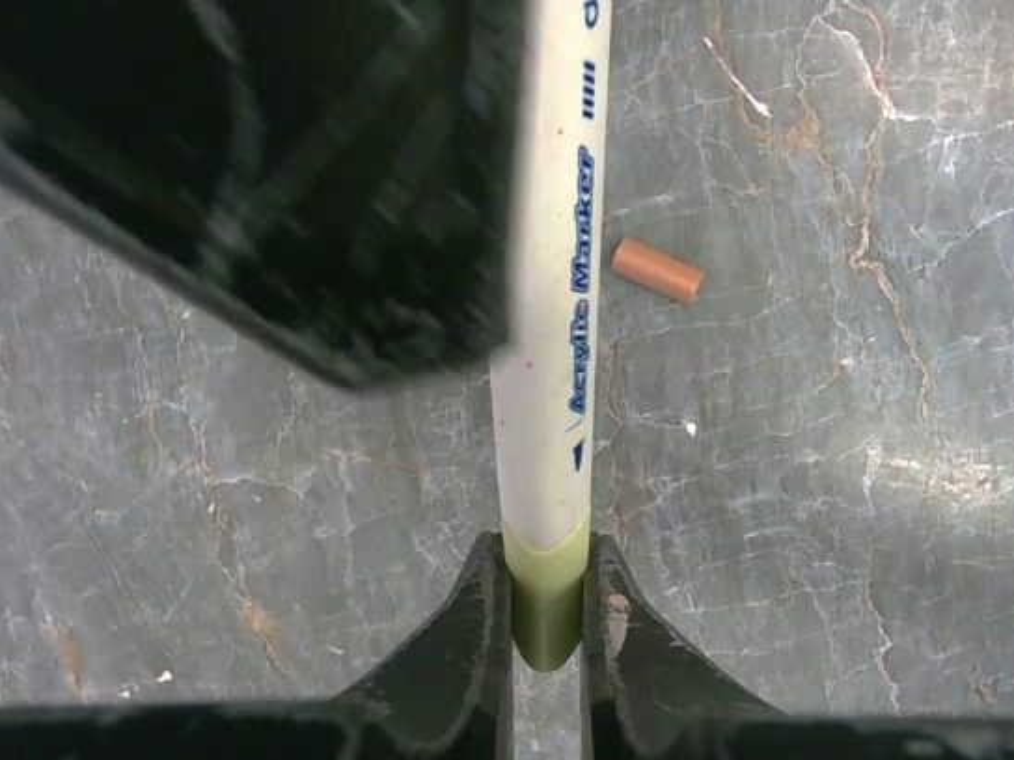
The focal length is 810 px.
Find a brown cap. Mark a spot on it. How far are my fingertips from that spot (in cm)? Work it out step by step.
Where the fingertips would meet: at (551, 550), depth ≈ 14.9 cm
Brown cap: at (640, 261), depth ≈ 27.4 cm
Forward = object depth − fingertip depth = 27.4 − 14.9 = 12.5 cm
Right of the fingertips ≈ 2.8 cm
Down from the fingertips ≈ -8.3 cm
Straight-line distance = √(forward² + right² + down²) = √(12.5² + 2.8² + (-8.3)²) = 15.3 cm
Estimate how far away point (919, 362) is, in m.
0.274
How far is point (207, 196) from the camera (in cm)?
4.1
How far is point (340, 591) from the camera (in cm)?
33.2
